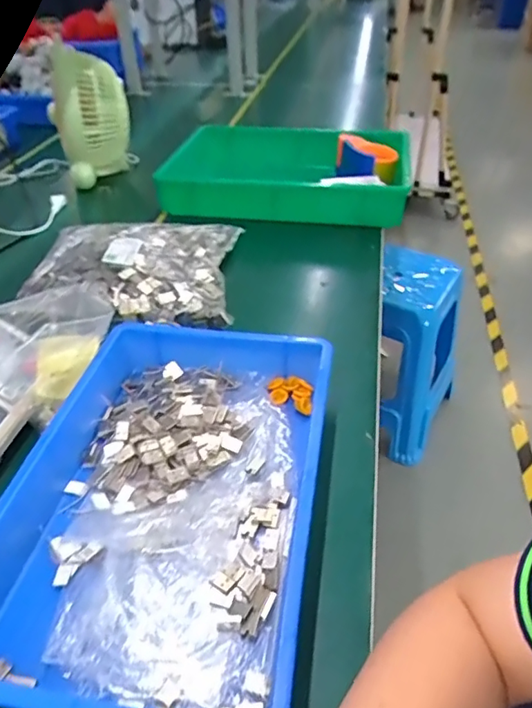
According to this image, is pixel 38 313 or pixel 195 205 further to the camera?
pixel 195 205

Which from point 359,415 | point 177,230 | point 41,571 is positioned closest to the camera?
point 41,571

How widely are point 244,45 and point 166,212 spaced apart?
3.130 feet

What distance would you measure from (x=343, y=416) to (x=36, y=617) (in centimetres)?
33.0

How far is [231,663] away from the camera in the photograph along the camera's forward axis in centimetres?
36.0

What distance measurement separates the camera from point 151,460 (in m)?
0.489

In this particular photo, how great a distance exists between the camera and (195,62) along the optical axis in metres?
2.144

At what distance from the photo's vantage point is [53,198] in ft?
3.237

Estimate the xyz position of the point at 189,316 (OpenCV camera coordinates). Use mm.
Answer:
(-97, -48, 653)

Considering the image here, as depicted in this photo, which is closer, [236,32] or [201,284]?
[201,284]

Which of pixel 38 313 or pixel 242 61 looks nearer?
pixel 38 313

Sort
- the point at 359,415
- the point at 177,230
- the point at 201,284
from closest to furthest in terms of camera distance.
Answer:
1. the point at 359,415
2. the point at 201,284
3. the point at 177,230

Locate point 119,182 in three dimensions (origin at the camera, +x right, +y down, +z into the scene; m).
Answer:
(-0.308, -0.362, 1.088)

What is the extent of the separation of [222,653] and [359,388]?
309 millimetres

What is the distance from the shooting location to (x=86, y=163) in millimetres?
1011

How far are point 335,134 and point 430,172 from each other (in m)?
1.606

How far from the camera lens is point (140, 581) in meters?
0.408

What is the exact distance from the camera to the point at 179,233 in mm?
793

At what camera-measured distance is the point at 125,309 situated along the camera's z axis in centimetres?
64.6

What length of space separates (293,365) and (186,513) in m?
0.206

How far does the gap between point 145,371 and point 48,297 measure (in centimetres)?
13.2

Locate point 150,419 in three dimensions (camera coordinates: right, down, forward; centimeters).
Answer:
(-11.7, 6.6, 52.1)

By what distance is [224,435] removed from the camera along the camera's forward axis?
0.507m
